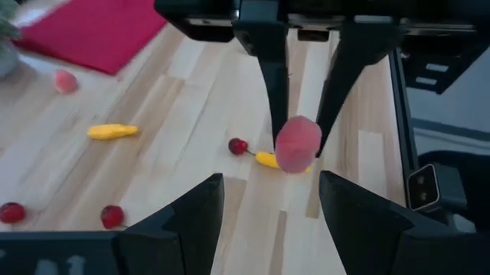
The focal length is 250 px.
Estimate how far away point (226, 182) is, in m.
0.298
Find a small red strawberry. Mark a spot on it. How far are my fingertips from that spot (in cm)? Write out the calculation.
Where the fingertips would meet: at (270, 183), depth ≈ 11.0 cm
Small red strawberry: at (12, 210), depth ≈ 25.6 cm
Forward = object depth - fingertip depth = 25.6 - 11.0 = 14.6 cm
Right of the fingertips ≈ -25.5 cm
Down from the fingertips ≈ 5.5 cm
Straight-line distance = sqrt(forward^2 + right^2 + down^2) = sqrt(14.6^2 + (-25.5)^2 + 5.5^2) = 29.9 cm
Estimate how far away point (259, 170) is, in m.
0.308
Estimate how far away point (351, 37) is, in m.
0.125
